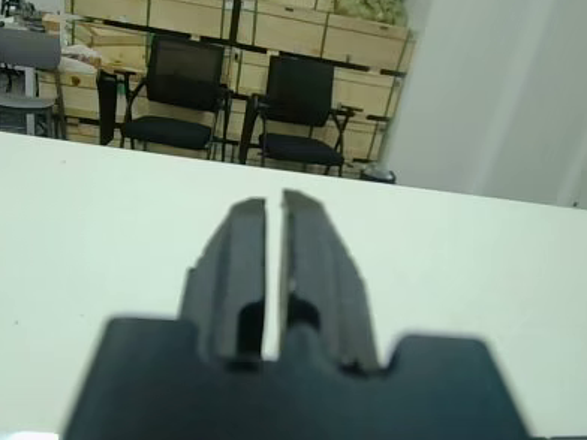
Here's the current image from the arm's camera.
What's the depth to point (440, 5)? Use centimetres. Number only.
253.1
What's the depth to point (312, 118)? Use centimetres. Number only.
270.9
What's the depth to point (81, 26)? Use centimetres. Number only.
275.5
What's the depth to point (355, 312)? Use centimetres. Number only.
7.8
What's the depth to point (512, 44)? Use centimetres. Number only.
255.4
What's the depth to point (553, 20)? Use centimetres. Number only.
245.3
